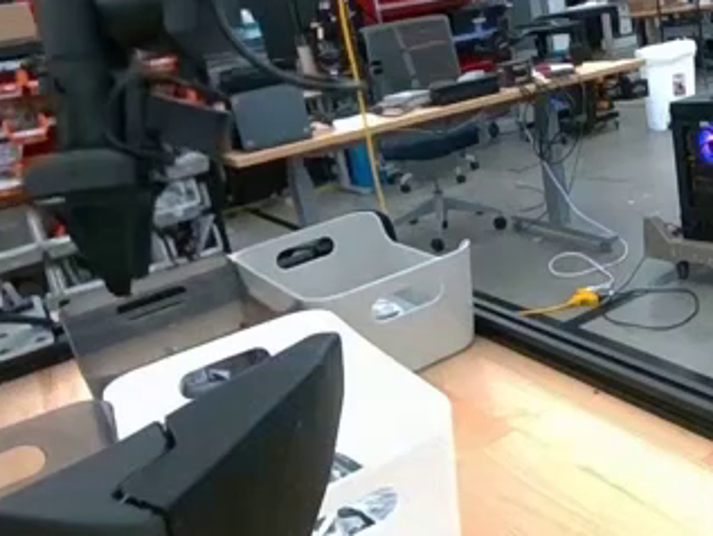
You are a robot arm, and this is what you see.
Prompt: What is the true 3D distance from pixel (644, 424) to pixel (680, 483)? In centimetres, please. Use a full sentence.
Response: The real-world distance between pixel (644, 424) and pixel (680, 483) is approximately 5.6 cm.

Prompt: Estimate depth: pixel (547, 413). In centimetres, please. Use a full sentence.
Response: The range from the camera to pixel (547, 413) is 44.7 cm.

Prompt: Who is nearer to the camera, pixel (97, 197) or pixel (334, 134)? Use a full sentence.
Response: Between pixel (97, 197) and pixel (334, 134), the lens is nearest to pixel (97, 197).

Prompt: What's the camera's distance to pixel (666, 230)? In centimetres, please. Use a full sentence.
Response: The distance between the lens and pixel (666, 230) is 235.9 cm.

Prompt: So how far away from us is pixel (642, 298) in this picture? In centimetres, please. Use a full sentence.
Response: The distance from the camera to pixel (642, 298) is 222.6 cm.

Prompt: depth from camera for pixel (644, 424)
In centimetres, please. Use a full sentence.
Response: The estimated depth of pixel (644, 424) from the camera is 40.7 cm.

Prompt: Distance of pixel (680, 483) from the lens? In centimetres, please. Use a full sentence.
Response: By my estimate, pixel (680, 483) is 35.5 cm from the camera.

Prompt: Distance of pixel (334, 134) relative to pixel (642, 298)? In centimetres, please. Use a full sentence.
Response: The distance of pixel (642, 298) from pixel (334, 134) is about 109.1 cm.

